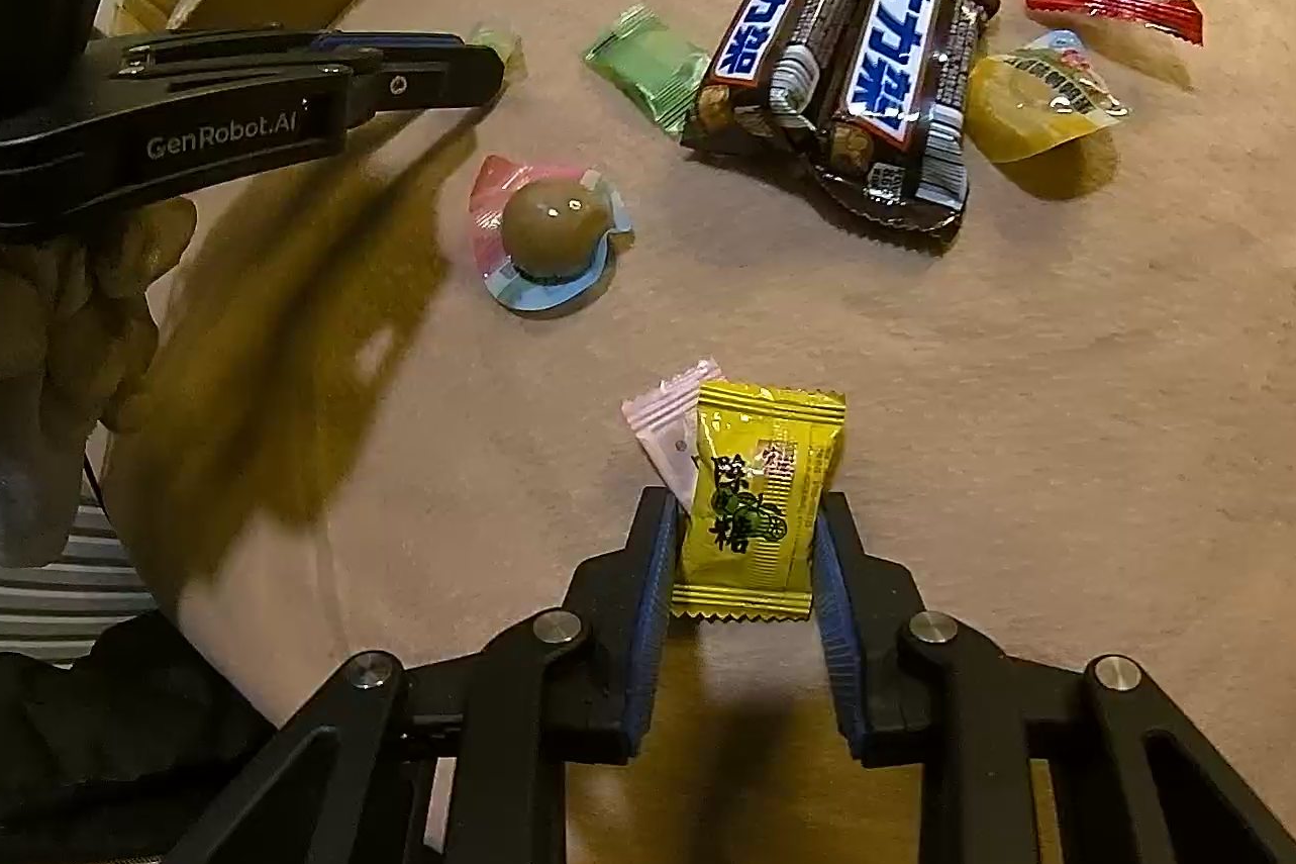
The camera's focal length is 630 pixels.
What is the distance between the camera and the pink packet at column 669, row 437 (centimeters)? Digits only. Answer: 13.1
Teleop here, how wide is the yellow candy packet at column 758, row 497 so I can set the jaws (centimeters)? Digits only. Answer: 2.4
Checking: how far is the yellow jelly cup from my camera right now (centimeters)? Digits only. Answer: 12.6
